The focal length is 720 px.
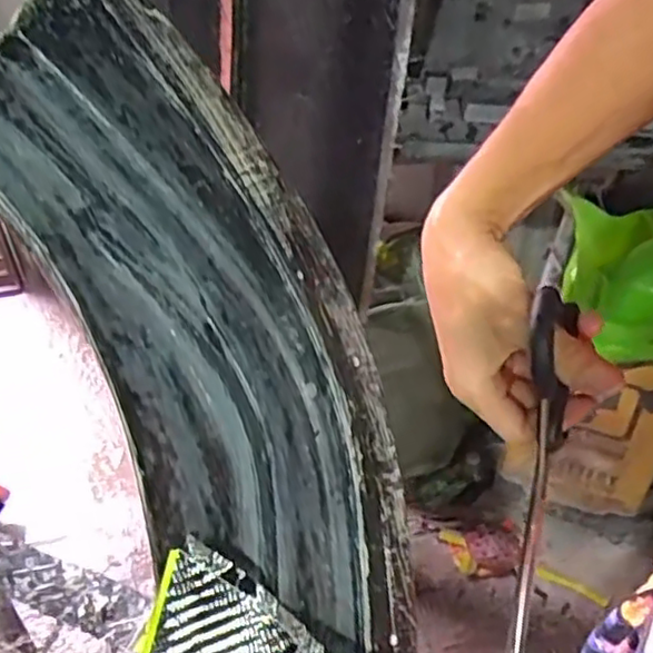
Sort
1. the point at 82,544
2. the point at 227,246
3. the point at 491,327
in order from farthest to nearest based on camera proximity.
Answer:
the point at 82,544 → the point at 227,246 → the point at 491,327

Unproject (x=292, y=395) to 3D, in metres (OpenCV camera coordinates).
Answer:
(-0.020, 0.040, 0.411)

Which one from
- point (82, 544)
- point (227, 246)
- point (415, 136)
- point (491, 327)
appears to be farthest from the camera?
point (82, 544)

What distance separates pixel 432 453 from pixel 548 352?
1347mm

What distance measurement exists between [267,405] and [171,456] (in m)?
0.062

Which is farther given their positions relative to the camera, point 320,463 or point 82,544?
point 82,544

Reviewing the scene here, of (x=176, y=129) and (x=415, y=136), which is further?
(x=415, y=136)

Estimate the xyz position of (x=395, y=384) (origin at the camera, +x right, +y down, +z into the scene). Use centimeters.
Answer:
(14.3, 12.2, 149.7)

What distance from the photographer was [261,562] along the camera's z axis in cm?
38.9

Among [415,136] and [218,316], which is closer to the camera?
[218,316]

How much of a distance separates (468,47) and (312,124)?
26.5 cm

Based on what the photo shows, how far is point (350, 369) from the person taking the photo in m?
0.416

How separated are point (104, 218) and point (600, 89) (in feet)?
0.954

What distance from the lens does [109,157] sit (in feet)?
1.381

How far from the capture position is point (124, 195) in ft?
1.369

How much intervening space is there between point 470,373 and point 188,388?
0.537 ft

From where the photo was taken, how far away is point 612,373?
34.3cm

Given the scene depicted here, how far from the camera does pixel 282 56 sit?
1.104 meters

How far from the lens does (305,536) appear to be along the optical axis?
0.381 meters

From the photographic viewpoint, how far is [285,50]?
1.101 m

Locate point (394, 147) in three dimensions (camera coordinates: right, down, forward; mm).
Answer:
(97, -257, 1059)

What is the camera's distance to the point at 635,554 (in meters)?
1.498

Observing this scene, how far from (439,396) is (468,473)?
0.243 metres
